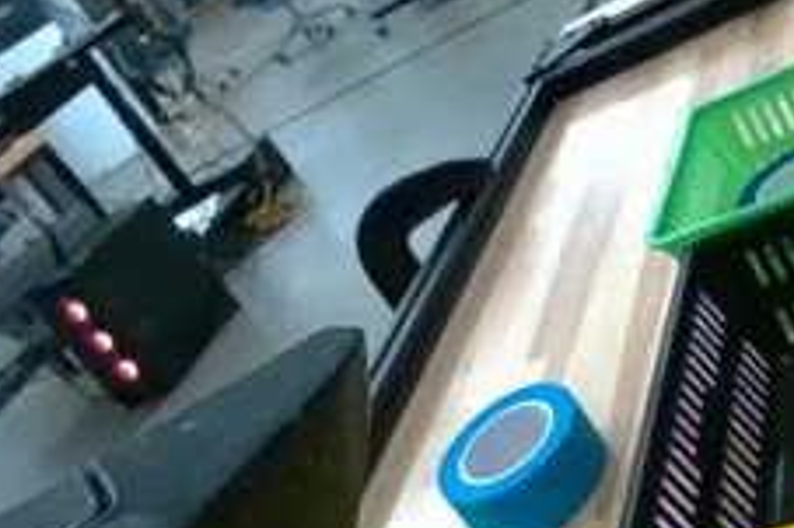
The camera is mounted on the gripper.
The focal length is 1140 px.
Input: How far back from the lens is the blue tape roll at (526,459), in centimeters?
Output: 40.9 cm
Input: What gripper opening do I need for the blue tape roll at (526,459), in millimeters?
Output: 58 mm
